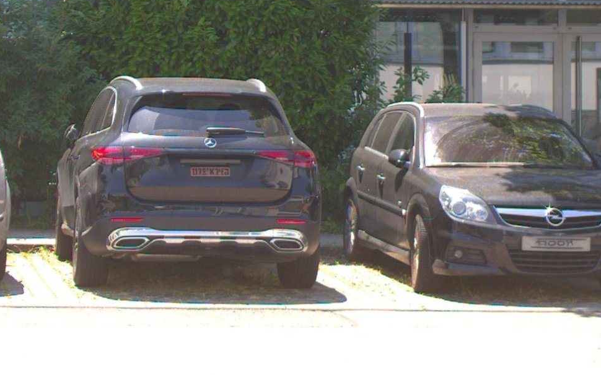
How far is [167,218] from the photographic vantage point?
15.7m

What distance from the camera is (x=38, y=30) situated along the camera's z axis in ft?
71.7

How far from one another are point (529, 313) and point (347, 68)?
7.49 meters

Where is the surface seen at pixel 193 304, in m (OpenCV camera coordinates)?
(-0.76, 0.83, 15.19)

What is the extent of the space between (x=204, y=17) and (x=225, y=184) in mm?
6271

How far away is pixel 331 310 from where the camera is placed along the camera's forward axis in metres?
15.2

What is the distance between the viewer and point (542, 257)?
51.1 ft

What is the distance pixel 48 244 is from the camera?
1965cm

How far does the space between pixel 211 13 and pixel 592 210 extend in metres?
6.82

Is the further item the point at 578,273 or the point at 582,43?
the point at 582,43

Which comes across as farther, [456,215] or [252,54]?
[252,54]

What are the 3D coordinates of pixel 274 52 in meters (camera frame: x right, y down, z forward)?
(-0.27, -1.39, 21.93)

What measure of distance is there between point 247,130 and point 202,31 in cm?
610

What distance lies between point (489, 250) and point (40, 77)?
7204 millimetres

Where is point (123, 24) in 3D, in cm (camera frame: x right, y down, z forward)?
(-183, -168, 2192)

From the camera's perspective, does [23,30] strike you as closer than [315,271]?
No

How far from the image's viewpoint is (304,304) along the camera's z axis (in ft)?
50.8

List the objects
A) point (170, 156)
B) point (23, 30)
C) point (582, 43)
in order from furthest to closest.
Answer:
point (582, 43) → point (23, 30) → point (170, 156)

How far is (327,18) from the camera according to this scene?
72.2 feet

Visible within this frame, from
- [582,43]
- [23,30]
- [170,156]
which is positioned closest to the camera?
[170,156]

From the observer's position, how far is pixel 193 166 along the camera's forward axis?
15268mm

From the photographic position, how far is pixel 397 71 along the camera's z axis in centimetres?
2641

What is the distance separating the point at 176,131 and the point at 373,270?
3.07 meters
